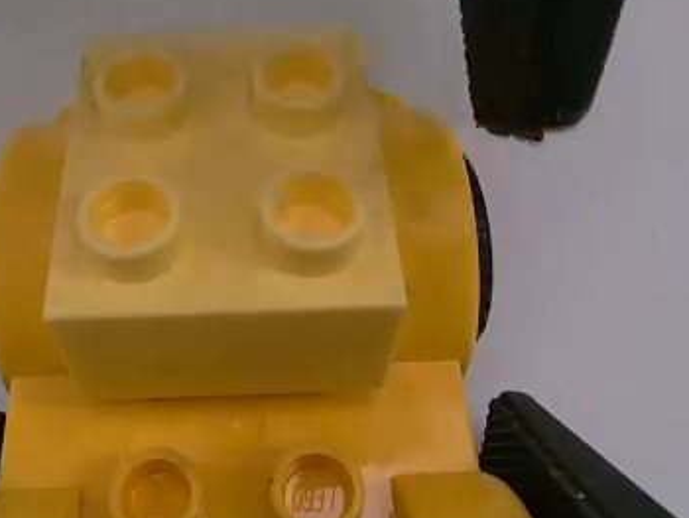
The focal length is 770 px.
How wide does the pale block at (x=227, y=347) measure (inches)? I'd say 1.2 inches.
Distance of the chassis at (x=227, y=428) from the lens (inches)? Maybe 3.0 inches.
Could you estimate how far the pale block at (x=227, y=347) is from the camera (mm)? 70 millimeters, roughly.
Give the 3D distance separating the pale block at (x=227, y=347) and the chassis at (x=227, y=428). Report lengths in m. They're about 0.011 meters apart.
